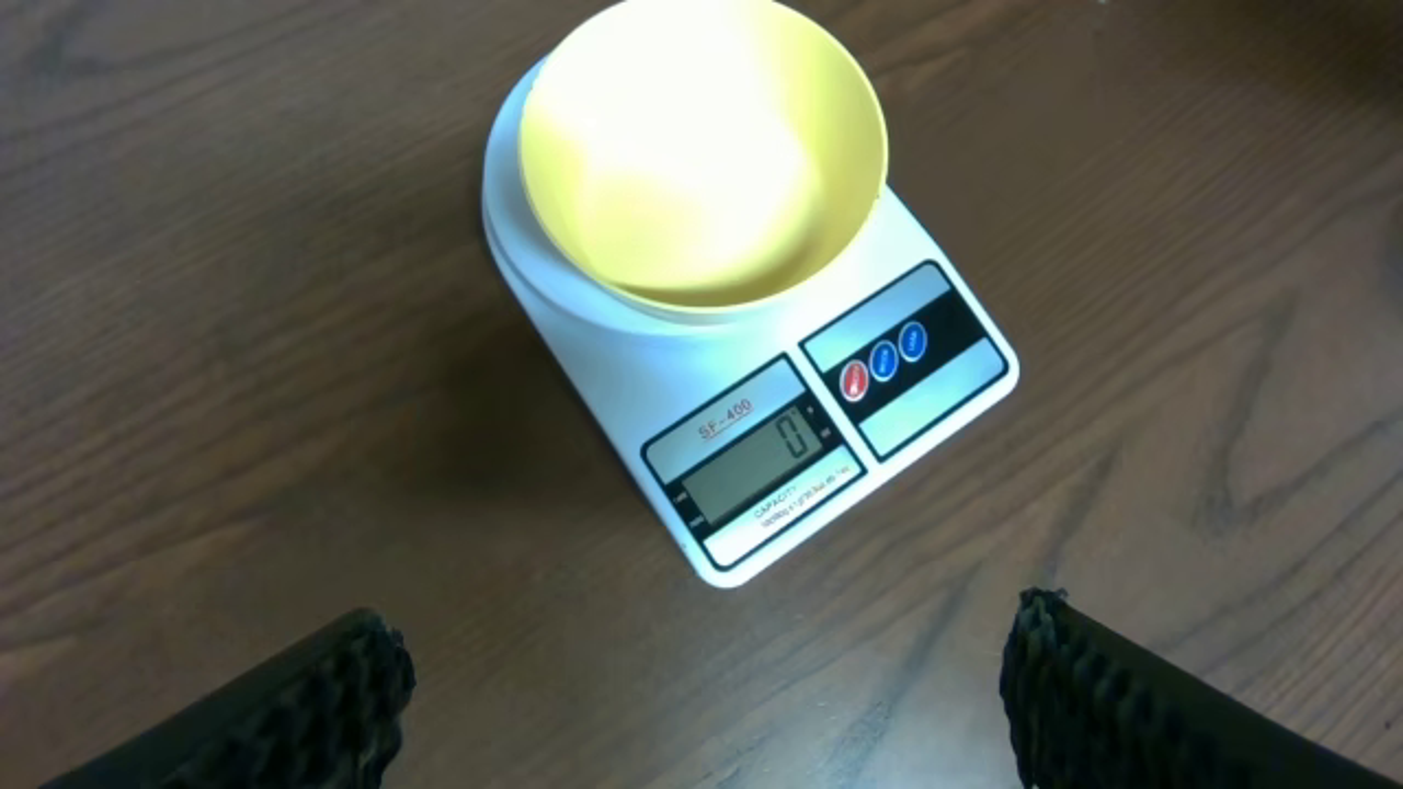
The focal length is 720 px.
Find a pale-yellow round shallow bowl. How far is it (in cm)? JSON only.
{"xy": [691, 152], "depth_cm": 27.5}
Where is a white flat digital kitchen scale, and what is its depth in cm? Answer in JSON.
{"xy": [592, 360], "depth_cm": 26.9}
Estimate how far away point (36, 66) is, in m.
0.327
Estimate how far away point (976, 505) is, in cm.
28.1
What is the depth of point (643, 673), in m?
0.262
